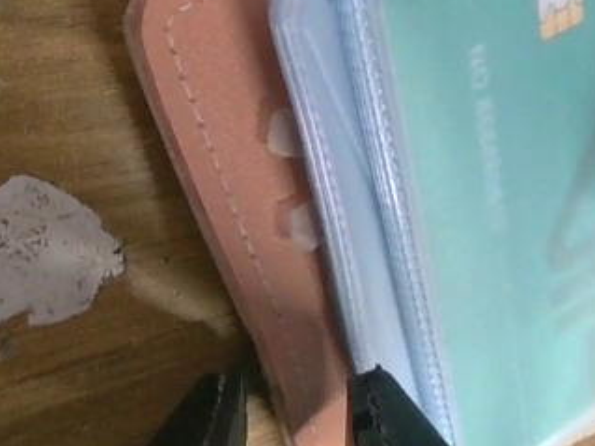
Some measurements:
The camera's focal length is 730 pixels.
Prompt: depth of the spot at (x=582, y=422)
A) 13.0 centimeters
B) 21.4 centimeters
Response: A

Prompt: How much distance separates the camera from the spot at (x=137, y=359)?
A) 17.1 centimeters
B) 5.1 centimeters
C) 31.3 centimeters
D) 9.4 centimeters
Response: D

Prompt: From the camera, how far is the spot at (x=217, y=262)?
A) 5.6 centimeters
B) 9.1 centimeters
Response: B

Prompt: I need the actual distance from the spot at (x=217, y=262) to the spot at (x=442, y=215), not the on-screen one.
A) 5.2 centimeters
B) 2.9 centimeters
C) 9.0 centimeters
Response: B

